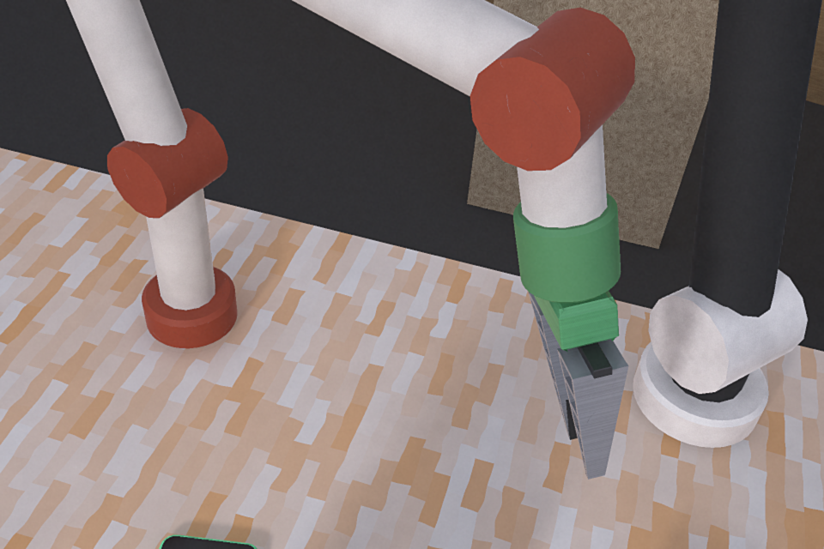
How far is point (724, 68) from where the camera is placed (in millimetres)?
588

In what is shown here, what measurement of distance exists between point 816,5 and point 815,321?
5.914 feet

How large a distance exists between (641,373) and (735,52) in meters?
0.29

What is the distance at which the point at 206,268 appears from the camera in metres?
0.75

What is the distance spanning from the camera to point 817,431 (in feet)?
2.47

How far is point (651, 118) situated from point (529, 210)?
1.73 m

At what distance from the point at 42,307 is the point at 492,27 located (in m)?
0.54

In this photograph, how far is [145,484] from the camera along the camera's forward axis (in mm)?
676

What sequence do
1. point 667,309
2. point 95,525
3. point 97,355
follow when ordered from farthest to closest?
point 97,355
point 667,309
point 95,525

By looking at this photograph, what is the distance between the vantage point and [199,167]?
0.67 m

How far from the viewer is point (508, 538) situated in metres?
0.66

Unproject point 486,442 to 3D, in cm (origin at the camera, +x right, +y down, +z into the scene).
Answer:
(6.1, 13.7, 72.4)

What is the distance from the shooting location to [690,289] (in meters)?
0.69

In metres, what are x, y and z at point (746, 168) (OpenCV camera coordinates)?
(0.229, -0.073, 0.606)

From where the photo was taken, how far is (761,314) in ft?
2.20

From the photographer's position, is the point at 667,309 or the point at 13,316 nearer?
the point at 667,309

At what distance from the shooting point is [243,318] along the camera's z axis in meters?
0.81

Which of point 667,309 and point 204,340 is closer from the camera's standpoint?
point 667,309

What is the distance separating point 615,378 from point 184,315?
402 mm

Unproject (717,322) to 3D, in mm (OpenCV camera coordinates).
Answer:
(227, 35, 656)

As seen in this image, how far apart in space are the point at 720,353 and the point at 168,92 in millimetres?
453

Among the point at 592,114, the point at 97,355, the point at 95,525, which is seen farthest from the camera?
the point at 97,355
